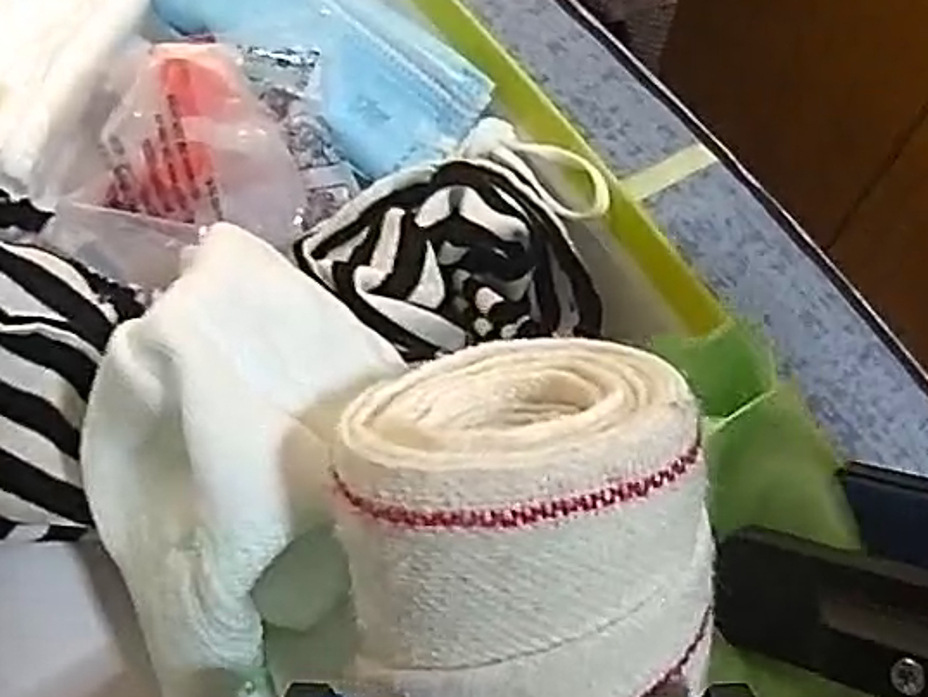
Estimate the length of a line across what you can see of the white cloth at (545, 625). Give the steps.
Real size ~ 4.2 cm
Opposite edges: (357, 641), (708, 612)
Size in the image = sqrt((708 - 357)**2 + (641 - 612)**2) = 352 px
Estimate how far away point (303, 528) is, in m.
0.14
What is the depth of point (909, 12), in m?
0.86
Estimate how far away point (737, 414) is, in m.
0.15
